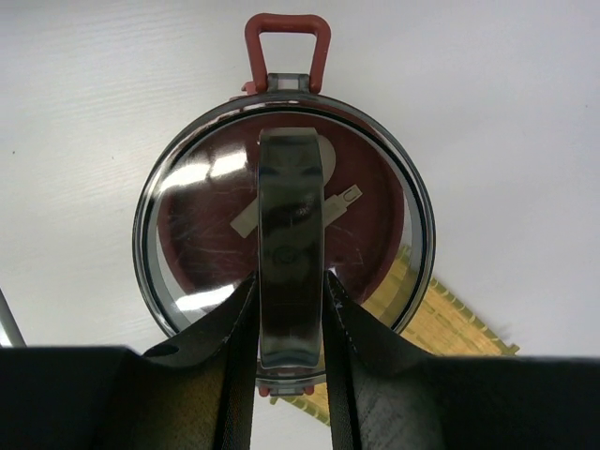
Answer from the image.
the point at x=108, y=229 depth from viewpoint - 35.7 centimetres
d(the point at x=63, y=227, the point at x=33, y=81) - 13.3 centimetres
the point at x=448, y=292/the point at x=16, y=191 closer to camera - the point at x=16, y=191
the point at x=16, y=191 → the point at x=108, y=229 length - 8.6 centimetres
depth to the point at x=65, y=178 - 34.2 centimetres
